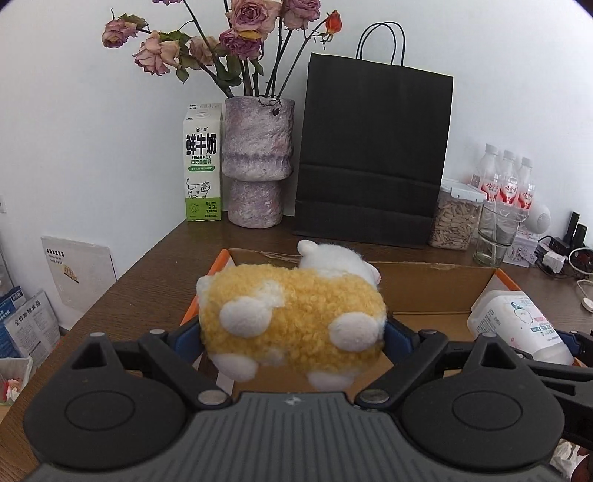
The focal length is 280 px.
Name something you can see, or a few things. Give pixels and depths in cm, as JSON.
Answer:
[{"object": "open cardboard box", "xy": [426, 293], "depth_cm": 29.9}]

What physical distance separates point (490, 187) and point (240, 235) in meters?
0.528

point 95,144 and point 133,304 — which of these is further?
point 95,144

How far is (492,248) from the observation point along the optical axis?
0.438m

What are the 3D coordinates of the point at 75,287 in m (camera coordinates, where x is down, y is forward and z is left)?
(0.152, 0.816, 0.842)

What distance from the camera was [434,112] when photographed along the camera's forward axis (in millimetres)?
385

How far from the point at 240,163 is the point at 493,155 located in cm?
53.1

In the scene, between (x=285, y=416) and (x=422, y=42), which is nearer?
(x=285, y=416)

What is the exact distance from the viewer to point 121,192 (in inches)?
25.04

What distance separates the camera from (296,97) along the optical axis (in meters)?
0.492

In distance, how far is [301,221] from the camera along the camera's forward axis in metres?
0.497

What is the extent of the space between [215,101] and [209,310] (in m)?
0.546

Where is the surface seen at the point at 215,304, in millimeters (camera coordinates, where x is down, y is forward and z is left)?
(25, 118, 35)

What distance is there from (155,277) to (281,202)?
0.285 meters

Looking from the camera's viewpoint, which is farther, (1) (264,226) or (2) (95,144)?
(2) (95,144)

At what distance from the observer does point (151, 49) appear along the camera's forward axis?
11.03 inches

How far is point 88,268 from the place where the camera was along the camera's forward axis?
764mm

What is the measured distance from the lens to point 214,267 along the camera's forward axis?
0.246m
